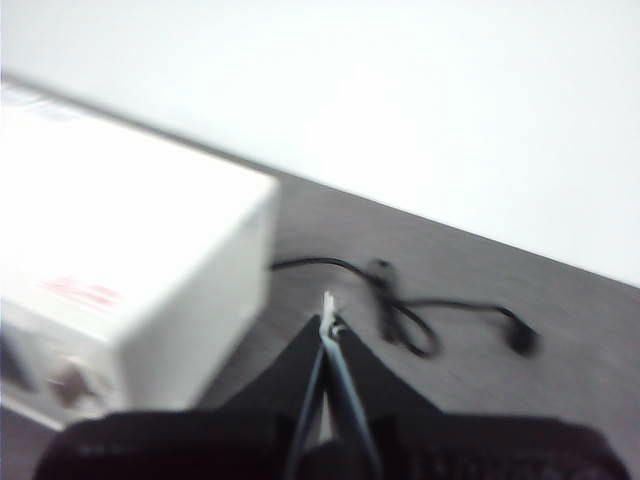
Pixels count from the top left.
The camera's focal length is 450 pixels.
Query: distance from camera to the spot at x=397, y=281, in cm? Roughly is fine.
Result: 61 centimeters.
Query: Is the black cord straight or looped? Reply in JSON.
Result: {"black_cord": "looped"}
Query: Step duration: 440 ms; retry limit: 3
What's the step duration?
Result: The step duration is 440 ms.
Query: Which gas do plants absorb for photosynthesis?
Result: Carbon dioxide
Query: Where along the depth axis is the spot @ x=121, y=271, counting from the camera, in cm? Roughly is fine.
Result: 29 centimeters.
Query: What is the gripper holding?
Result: The gripper doesn't appear to be holding anything.
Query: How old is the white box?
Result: I can't tell the white box's age from the photo.
